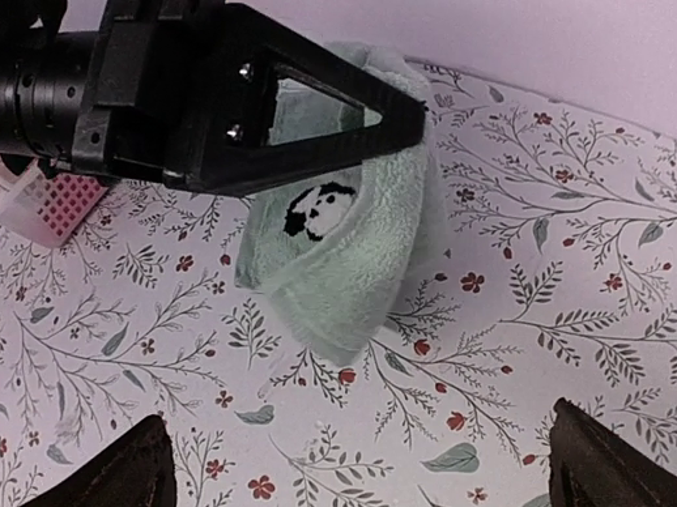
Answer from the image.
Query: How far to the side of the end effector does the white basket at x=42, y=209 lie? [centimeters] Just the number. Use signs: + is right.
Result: -29.7
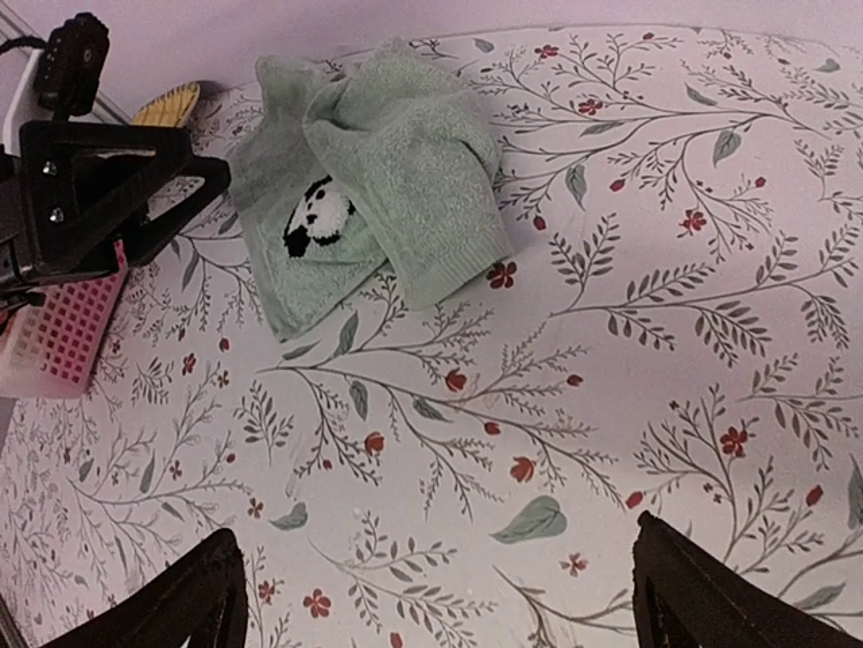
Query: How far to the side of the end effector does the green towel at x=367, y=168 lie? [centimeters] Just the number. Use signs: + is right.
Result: -3.7
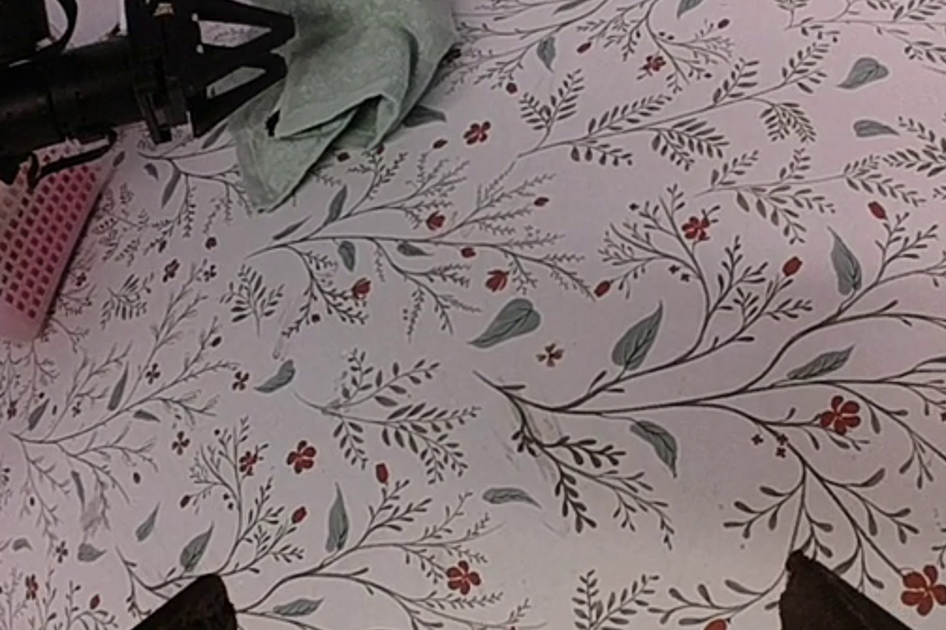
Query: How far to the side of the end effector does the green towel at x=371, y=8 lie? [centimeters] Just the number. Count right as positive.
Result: -8.3
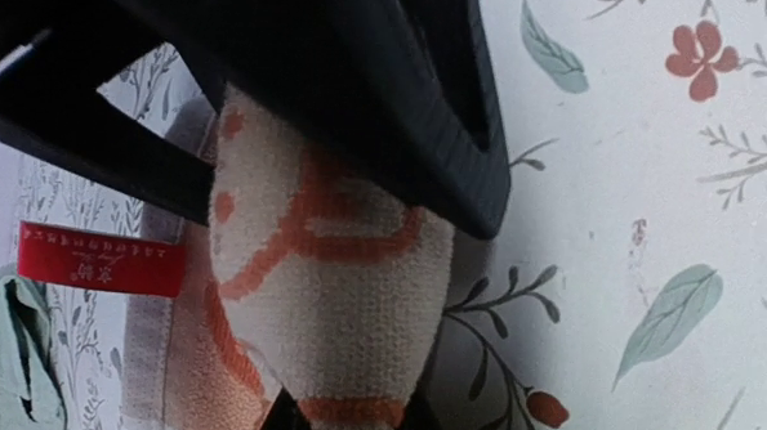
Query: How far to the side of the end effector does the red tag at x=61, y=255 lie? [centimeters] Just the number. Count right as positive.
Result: -7.5
